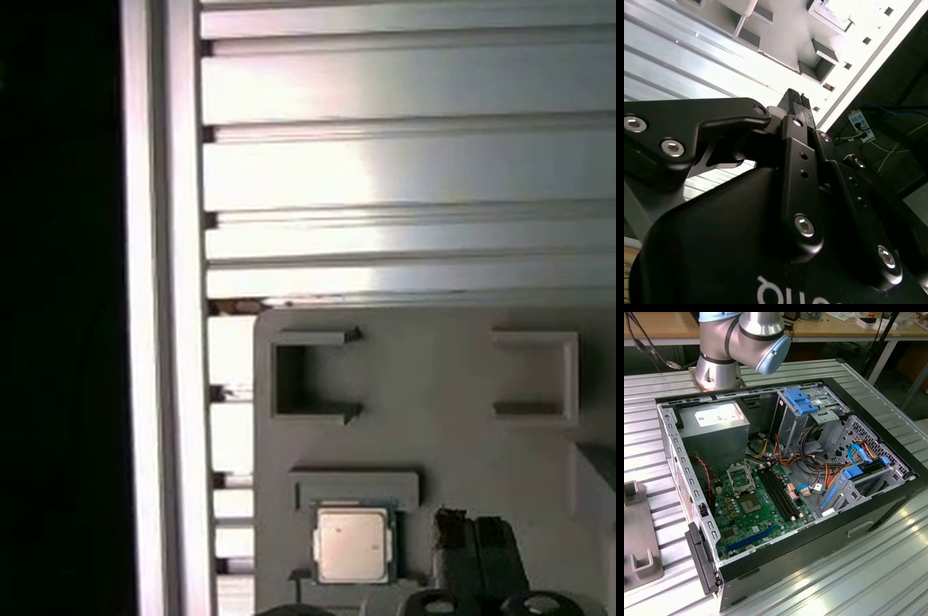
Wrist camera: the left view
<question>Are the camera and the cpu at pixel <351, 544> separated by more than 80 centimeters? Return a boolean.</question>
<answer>false</answer>
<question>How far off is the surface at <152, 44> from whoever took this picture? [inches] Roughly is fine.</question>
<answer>16 inches</answer>
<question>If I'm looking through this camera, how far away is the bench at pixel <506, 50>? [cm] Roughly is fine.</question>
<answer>36 centimeters</answer>
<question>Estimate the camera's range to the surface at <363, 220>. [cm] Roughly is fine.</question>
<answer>38 centimeters</answer>
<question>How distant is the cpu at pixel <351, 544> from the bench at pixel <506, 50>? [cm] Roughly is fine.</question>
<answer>23 centimeters</answer>
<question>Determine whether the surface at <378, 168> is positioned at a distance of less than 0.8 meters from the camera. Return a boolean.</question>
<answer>true</answer>
